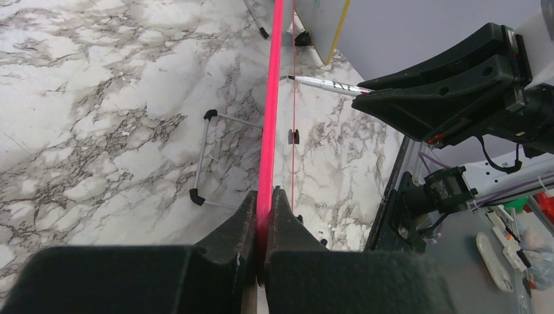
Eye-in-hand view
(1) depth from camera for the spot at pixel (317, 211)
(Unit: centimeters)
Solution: 49.3
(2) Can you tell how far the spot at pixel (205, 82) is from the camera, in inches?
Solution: 18.4
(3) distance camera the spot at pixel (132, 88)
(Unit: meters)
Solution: 0.388
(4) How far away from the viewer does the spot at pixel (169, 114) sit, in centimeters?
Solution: 40.4
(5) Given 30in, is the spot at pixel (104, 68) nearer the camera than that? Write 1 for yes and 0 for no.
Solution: 1
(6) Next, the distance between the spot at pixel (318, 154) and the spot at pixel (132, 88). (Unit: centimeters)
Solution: 34.1
